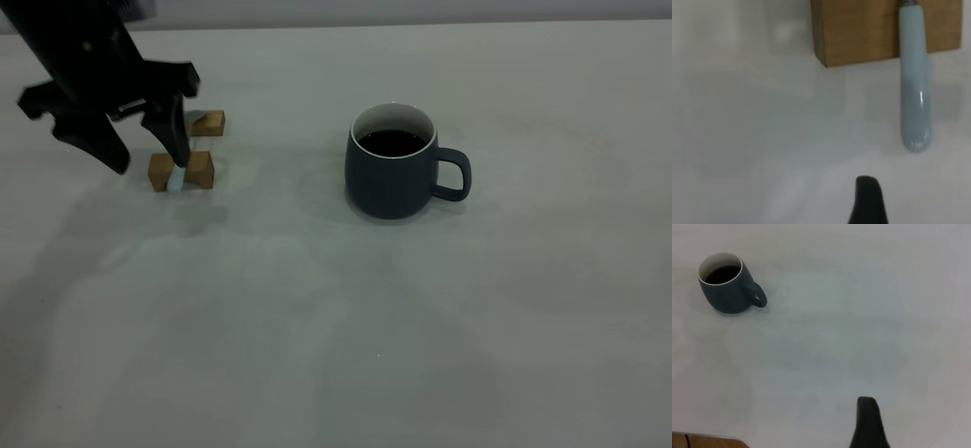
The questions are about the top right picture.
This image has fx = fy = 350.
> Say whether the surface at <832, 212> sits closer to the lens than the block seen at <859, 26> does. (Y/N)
N
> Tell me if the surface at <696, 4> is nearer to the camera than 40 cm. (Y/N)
Y
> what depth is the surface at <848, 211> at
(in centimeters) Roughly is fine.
Around 22 cm
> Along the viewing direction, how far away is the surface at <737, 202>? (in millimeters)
Around 207 mm
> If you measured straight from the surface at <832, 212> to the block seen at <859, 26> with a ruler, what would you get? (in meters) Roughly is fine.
Around 0.12 m
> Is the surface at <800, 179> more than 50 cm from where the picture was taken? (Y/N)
N
